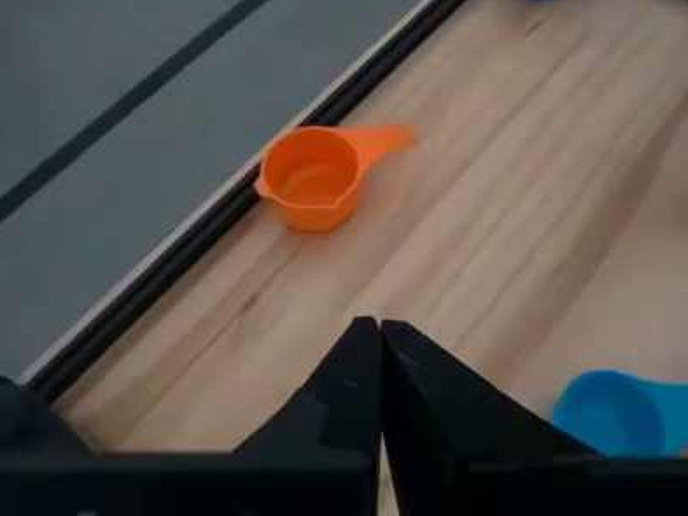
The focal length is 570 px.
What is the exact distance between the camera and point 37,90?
176.5 cm

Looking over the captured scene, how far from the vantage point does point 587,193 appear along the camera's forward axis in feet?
1.693

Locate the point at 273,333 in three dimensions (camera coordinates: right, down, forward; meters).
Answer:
(-0.058, 0.062, 0.472)

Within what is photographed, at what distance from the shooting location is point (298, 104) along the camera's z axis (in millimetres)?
1695

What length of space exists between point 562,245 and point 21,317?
4.512 ft

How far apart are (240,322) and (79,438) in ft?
0.489

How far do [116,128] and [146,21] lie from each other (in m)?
0.463

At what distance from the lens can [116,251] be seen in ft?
4.886

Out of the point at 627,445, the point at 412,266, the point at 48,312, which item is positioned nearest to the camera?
the point at 627,445

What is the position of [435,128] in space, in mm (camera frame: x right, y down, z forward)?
(89, -128, 558)

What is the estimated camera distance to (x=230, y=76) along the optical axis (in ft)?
5.778

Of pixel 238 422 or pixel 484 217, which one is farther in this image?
pixel 484 217

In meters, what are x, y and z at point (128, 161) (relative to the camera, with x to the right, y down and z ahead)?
(-0.625, -0.279, 1.624)

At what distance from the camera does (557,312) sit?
46.7 centimetres

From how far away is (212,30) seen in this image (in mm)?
1857

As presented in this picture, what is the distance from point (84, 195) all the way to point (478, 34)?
130.3cm

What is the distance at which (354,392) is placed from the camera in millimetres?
74

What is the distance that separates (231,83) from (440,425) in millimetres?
1807

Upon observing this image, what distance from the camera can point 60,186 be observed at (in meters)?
1.595

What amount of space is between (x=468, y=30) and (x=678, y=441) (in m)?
0.448

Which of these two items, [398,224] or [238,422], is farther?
[398,224]

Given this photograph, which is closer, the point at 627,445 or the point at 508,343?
the point at 627,445

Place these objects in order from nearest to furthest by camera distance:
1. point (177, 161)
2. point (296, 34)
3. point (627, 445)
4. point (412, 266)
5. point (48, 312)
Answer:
point (627, 445), point (412, 266), point (48, 312), point (177, 161), point (296, 34)
